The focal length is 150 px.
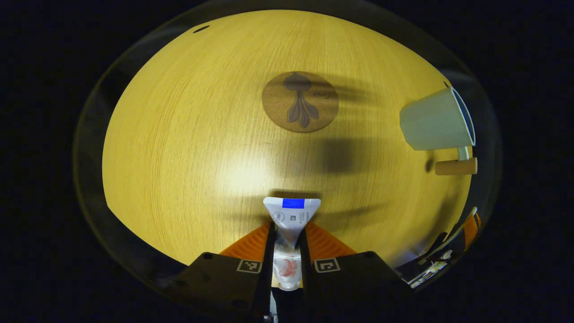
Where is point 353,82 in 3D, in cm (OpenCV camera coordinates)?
(9.2, -13.0, 15.4)

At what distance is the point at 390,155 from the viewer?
160 mm

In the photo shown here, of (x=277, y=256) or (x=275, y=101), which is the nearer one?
(x=277, y=256)

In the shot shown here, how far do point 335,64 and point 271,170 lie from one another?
19.6 cm

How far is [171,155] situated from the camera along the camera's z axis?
0.14 metres

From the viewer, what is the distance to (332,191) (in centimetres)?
15.3

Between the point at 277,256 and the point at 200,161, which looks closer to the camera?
the point at 277,256

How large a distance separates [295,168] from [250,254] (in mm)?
103

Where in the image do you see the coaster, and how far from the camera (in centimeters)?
(300, 102), 15.0 centimeters

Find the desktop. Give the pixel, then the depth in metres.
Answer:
[180, 148], 0.142 metres

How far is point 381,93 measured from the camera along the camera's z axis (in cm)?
15.7

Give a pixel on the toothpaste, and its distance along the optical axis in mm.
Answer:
(289, 224), 122 mm

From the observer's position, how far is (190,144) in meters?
0.14

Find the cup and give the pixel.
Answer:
[437, 126]

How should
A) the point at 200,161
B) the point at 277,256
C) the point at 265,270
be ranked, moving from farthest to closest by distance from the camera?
the point at 200,161
the point at 277,256
the point at 265,270

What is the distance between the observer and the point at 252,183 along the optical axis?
14.9 centimetres

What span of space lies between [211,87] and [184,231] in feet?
0.74

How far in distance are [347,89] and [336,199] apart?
160 mm

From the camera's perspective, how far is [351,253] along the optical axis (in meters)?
0.08

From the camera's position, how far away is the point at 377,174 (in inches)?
6.24

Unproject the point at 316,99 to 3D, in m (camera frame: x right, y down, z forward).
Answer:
(0.035, -0.088, 0.151)
